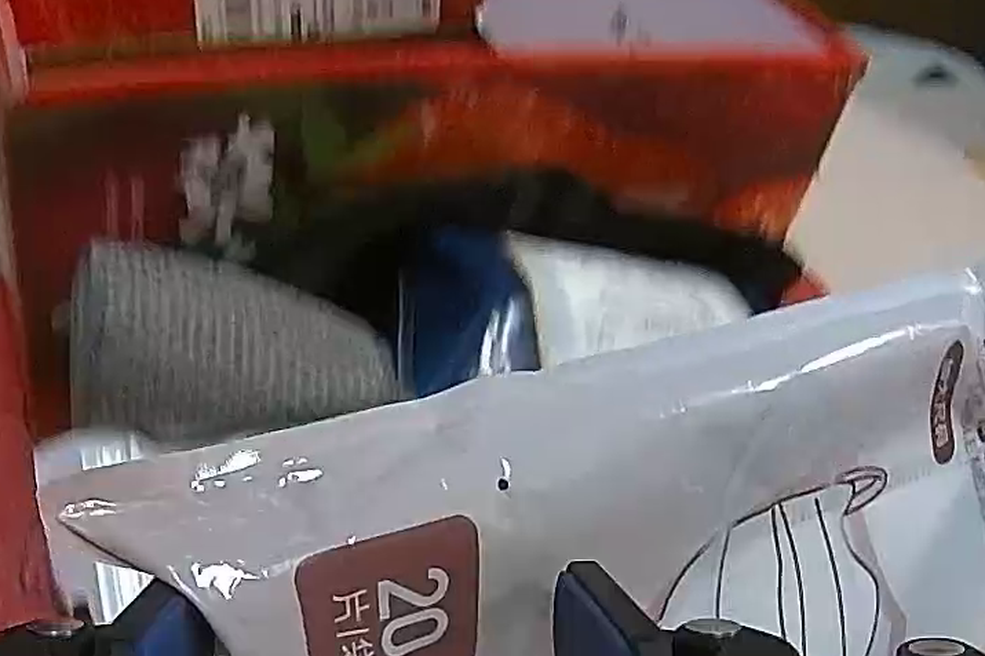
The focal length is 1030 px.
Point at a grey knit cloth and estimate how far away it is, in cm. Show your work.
Position in the image: (190, 349)
Endpoints: (67, 326), (398, 386)
Apparent span = √((398 - 67)² + (386 - 326)²) = 336 px
Actual span ≈ 8.7 cm
Depth = focal length × actual span / apparent span = 1030 × 8.7 / 336 = 26.7 cm
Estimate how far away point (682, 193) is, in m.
0.35
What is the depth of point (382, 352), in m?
0.28
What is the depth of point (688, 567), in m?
0.16
